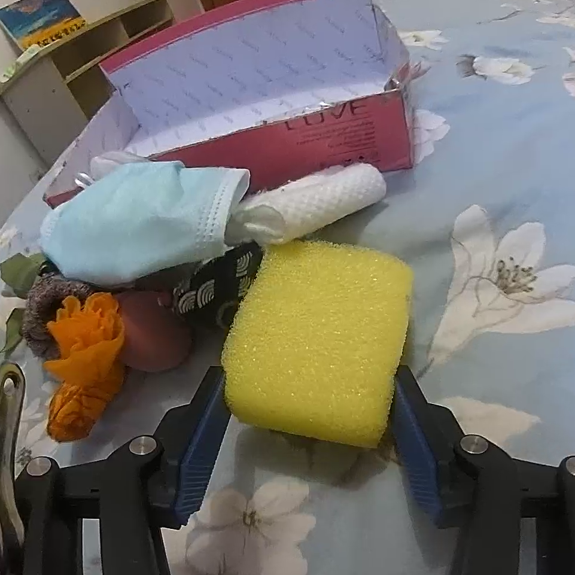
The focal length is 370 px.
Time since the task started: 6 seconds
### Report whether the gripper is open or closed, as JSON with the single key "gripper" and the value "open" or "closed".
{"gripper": "open"}

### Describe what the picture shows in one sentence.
A black gripper reaches toward a group of items on a blue floral cloth, including a yellow sponge, a light blue face mask, a rolled white item, an orange fabric-like object and an open pinkish-red box.

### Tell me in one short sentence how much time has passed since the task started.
6 seconds have passed since the task started.

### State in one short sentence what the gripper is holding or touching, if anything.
The gripper's jaws are on either side of a yellow sponge.

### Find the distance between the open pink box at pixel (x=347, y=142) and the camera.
19.1 cm.

